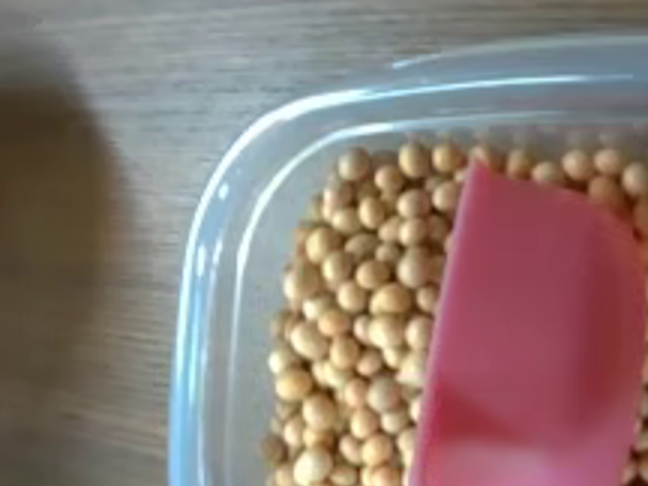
Q1. How far away does the spot at pixel (142, 52) sit from the point where this was shot in mm? Leave out the unit.
A1. 327

Q2. Depth comparison between the spot at pixel (487, 76) and the spot at pixel (196, 13): which is farther?
A2. spot at pixel (196, 13)

Q3. Looking at this photo, is the spot at pixel (607, 49) or the spot at pixel (244, 28) farther from where the picture was taken?
A3. spot at pixel (244, 28)

Q4. What is the distance between the camera and the spot at pixel (523, 139) in mm? Leave out the unit.
A4. 179

Q5. Report the depth value at the spot at pixel (94, 253). Measure in mm. Leave out the unit.
A5. 333

Q6. Say how far the spot at pixel (607, 49) is from the spot at pixel (487, 76). Measure in mm. Leave out the unit.
A6. 22

